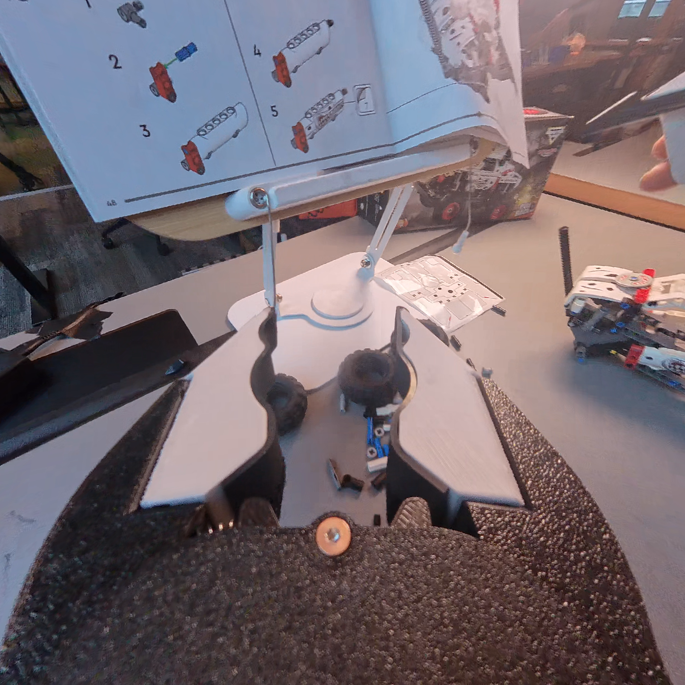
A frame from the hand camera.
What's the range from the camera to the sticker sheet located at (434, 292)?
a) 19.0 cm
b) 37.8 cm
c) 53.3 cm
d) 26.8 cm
b
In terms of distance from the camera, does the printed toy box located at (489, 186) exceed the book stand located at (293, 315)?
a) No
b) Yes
b
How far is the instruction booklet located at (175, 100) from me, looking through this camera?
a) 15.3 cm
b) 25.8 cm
a
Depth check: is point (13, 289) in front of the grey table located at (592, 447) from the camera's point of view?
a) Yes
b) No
b
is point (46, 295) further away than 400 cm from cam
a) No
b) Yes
a
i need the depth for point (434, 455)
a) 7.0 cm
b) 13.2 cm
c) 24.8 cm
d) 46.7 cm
a
